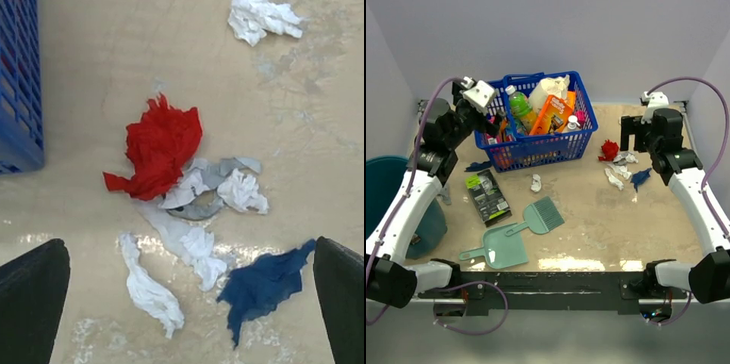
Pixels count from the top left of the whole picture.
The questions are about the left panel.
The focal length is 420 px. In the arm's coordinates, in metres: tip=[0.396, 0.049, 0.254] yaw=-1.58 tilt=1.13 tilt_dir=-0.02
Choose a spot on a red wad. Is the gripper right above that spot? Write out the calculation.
Red wad: pixel (163, 144)
Where the gripper would land: (185, 284)
Error right in the image ≈ -0.021 m
Error up in the image ≈ 0.122 m
Image right, in the arm's axes = (cos(yaw), sin(yaw)) = (cos(-1.58), sin(-1.58)) = (-0.009, -1.000)
Image up, in the arm's axes = (-sin(yaw), cos(yaw)) = (1.000, -0.009)
Move = error right · image right + error up · image up = -0.021 · (-0.009, -1.000) + 0.122 · (1.000, -0.009) = (0.122, 0.020) m
Target = tip + move = (0.396, 0.049) + (0.122, 0.020) = (0.518, 0.069) m
Length of the move = √(0.122² + 0.020²) = 0.124 m
Lined up (within 0.02 m)? 0.124 ≥ 0.02, so no
